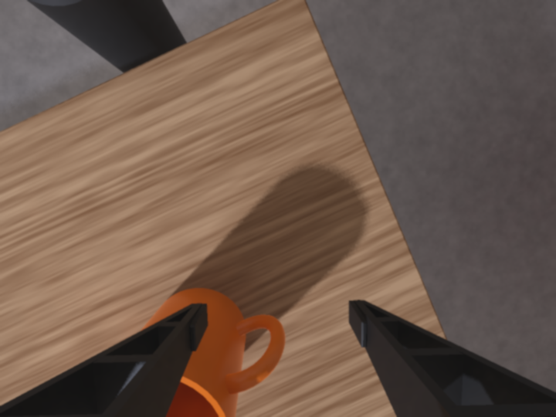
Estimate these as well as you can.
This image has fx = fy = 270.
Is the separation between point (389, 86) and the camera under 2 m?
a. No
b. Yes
b
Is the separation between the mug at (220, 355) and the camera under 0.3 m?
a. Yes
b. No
a
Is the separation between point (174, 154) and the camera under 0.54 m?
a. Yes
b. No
a
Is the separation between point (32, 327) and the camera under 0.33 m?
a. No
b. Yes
b
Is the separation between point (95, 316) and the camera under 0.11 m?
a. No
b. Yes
a
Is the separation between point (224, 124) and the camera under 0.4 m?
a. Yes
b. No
a
